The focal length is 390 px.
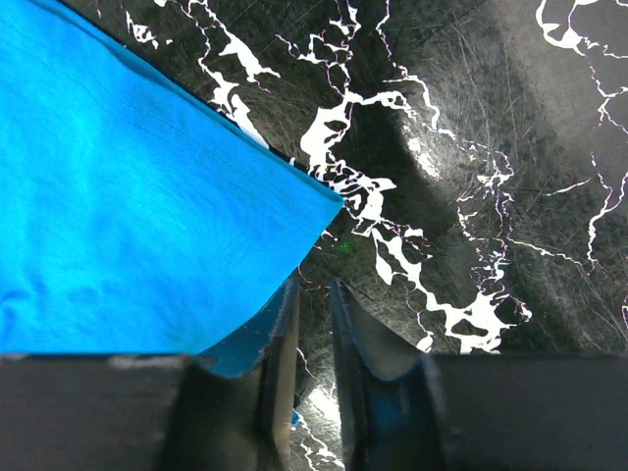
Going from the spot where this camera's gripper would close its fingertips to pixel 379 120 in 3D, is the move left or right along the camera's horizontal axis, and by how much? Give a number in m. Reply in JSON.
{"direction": "right", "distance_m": 0.025}

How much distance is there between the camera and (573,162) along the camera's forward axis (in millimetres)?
145

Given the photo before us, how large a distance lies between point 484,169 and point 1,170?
0.681 ft

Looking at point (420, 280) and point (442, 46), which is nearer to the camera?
point (442, 46)

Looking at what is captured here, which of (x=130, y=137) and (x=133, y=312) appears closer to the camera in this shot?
(x=130, y=137)

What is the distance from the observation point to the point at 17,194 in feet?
0.575

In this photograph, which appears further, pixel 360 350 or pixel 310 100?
pixel 310 100

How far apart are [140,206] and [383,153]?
0.356 feet

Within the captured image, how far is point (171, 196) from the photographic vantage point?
167mm

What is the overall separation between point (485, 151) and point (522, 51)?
0.116 ft

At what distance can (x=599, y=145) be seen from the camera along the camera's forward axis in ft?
0.464

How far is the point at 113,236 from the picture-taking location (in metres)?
0.181

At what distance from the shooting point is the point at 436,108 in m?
0.141

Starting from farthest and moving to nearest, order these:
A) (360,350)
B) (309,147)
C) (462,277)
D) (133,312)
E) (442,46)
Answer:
(133,312), (462,277), (309,147), (442,46), (360,350)

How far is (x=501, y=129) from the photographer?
142 mm

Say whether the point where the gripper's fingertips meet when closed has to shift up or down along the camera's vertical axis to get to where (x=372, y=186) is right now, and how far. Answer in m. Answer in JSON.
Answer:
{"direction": "up", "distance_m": 0.041}

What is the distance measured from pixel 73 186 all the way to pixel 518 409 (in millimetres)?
191

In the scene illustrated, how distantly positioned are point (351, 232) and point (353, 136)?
4.2 centimetres

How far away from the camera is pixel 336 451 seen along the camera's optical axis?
0.251 metres

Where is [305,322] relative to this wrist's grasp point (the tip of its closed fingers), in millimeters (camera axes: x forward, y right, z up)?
(48, -5, -23)

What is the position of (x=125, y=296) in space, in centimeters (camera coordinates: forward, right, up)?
(19.8, -10.0, -3.0)

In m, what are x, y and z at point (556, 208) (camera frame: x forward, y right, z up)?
(0.155, 0.097, 0.013)

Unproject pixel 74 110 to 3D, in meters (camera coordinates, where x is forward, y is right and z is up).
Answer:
(0.153, -0.098, 0.052)

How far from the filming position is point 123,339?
8.41 inches

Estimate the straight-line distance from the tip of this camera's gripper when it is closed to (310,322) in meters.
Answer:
0.053

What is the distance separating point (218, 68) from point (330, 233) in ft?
0.261

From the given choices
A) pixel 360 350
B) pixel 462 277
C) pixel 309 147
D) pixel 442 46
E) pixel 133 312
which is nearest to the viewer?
pixel 360 350
